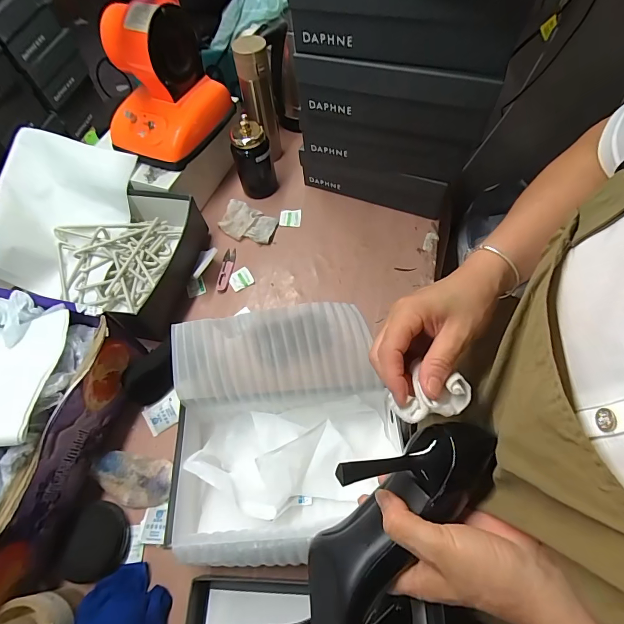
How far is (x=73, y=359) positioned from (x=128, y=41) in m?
0.520

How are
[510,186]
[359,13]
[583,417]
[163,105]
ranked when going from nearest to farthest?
1. [583,417]
2. [359,13]
3. [163,105]
4. [510,186]

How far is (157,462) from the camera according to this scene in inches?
21.49

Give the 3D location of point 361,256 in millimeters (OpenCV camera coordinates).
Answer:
(95, -107, 709)

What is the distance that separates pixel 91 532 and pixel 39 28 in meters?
0.961

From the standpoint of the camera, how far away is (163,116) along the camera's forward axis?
668 millimetres

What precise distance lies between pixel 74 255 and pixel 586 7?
3.273 feet

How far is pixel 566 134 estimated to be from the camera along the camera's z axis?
82.8 cm

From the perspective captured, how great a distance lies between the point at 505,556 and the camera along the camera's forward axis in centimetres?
23.1

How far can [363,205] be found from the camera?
76.9 cm

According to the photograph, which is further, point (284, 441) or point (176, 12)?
point (176, 12)

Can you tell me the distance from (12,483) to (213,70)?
89.9cm

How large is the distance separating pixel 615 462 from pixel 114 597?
1.805ft

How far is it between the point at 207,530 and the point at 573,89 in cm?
101.7

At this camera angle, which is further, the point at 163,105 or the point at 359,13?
the point at 163,105

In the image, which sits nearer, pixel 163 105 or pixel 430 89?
pixel 430 89

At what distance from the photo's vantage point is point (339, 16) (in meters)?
0.481

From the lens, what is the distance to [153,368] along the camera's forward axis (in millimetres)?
585

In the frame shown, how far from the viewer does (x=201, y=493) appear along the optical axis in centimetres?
53.6

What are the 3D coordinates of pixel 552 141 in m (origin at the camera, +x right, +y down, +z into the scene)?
(0.545, -0.386, 0.833)

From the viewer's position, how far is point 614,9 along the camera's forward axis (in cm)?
63.6

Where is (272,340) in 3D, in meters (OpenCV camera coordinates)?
(-0.053, 0.038, 0.485)

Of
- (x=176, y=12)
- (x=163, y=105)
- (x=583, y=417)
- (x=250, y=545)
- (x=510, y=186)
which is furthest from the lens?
(x=510, y=186)
